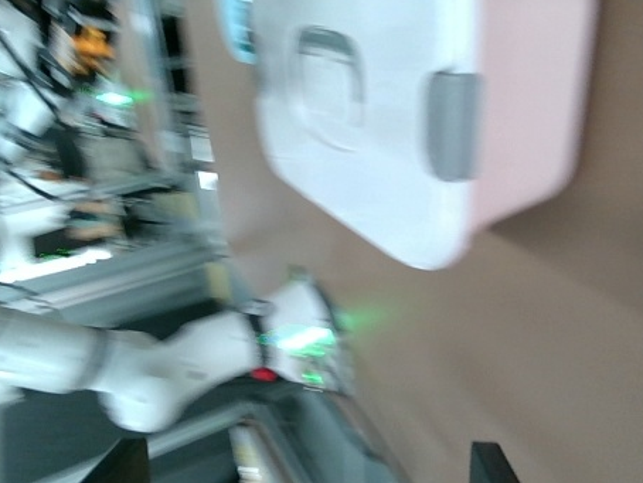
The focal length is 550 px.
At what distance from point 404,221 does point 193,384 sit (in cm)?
58.2

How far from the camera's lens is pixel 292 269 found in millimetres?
1100

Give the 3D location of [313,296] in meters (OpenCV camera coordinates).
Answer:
(-0.013, 0.100, 0.988)

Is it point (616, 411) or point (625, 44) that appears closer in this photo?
point (625, 44)

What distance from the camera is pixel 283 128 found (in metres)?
0.558

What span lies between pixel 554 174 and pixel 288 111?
0.257 m

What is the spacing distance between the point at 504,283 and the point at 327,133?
230 mm

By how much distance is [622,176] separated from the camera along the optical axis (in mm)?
386

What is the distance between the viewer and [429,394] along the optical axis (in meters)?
0.726

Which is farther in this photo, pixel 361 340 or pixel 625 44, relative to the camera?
pixel 361 340

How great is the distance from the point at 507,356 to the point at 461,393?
0.393 ft

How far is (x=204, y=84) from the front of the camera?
1306 mm

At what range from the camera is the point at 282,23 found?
499mm

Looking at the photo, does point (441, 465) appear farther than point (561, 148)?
Yes

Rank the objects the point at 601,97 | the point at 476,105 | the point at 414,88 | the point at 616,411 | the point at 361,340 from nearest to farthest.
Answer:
the point at 476,105 < the point at 414,88 < the point at 601,97 < the point at 616,411 < the point at 361,340

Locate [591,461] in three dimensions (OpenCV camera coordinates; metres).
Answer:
(0.249, 0.203, 0.485)

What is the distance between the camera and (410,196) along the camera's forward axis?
14.93 inches

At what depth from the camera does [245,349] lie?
0.912m

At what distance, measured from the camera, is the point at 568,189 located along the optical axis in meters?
0.432

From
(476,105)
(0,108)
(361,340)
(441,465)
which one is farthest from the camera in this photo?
(361,340)

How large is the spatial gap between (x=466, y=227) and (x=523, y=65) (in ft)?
0.349

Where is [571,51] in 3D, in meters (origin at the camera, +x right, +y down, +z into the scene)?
(0.169, -0.128, 0.362)

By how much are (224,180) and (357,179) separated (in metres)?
0.982
